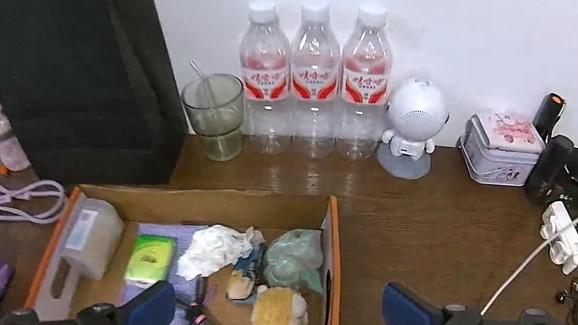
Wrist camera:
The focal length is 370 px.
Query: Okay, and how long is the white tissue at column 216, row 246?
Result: Looks like 9.9 centimeters.
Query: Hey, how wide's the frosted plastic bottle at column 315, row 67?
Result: Best guess: 5.9 centimeters.
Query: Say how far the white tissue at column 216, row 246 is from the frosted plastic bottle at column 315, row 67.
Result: Around 24.2 centimeters.
